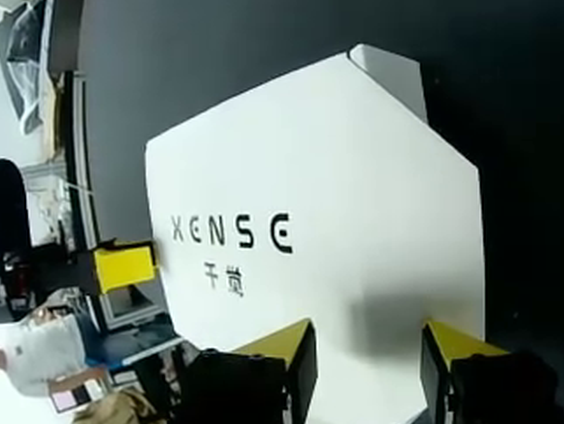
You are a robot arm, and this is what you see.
Relative to the camera, the box at x=317, y=222 sits at a depth of 0.129m.
Relative to the camera, the spot at pixel x=303, y=284 sits at a depth of 0.140m.
Relative to the camera, the spot at pixel x=150, y=407 sits at a depth of 2.221m.
